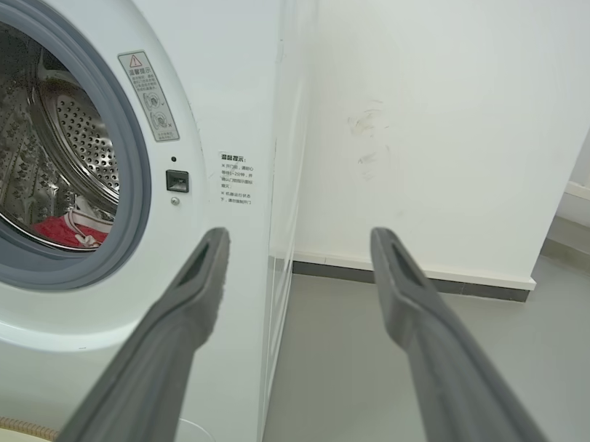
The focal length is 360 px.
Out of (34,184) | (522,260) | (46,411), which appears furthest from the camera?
(522,260)

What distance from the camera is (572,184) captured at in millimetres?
1358

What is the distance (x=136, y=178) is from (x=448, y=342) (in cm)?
35.4

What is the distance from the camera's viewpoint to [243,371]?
0.441 m

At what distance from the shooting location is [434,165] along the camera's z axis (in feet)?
2.948

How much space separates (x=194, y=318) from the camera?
8.3 centimetres

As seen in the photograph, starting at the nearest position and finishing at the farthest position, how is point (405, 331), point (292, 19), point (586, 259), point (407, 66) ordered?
1. point (405, 331)
2. point (292, 19)
3. point (407, 66)
4. point (586, 259)

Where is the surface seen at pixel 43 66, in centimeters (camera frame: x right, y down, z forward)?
(-48.3, -29.7, 67.1)

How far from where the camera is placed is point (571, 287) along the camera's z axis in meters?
1.114

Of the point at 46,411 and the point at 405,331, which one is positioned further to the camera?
the point at 46,411

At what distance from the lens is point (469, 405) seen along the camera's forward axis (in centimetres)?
6.3

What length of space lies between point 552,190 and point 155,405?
1063 millimetres

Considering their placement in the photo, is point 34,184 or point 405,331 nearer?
point 405,331

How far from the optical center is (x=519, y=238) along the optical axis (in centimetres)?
94.5

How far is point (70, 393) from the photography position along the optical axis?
0.498 m

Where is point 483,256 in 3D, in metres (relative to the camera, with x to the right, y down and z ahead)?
(0.516, 0.098, 0.980)

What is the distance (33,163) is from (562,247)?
160.7 cm

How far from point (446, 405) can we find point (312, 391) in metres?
0.726

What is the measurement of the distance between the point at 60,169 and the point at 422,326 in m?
0.832

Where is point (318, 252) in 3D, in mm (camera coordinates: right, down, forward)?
(68, 92, 1052)

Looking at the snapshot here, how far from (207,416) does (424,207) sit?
71.6 centimetres

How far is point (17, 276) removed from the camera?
0.442m
